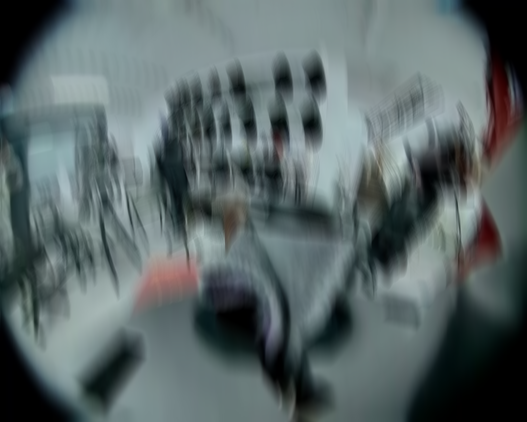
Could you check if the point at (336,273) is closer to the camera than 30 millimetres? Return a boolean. False
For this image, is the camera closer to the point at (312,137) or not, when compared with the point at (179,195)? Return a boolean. True
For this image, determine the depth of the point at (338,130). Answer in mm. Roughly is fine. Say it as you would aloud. One thousand eighty-six millimetres.
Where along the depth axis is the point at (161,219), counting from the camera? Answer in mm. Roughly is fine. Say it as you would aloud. One thousand five hundred ninety-four millimetres.
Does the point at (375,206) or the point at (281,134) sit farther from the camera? The point at (375,206).
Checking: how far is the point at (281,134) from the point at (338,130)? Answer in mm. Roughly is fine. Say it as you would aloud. Seven hundred twenty-seven millimetres.
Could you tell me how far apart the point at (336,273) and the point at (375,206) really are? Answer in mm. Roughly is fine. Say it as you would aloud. Four thousand eighty-one millimetres.
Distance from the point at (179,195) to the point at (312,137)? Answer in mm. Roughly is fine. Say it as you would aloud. One thousand two hundred fifty millimetres.
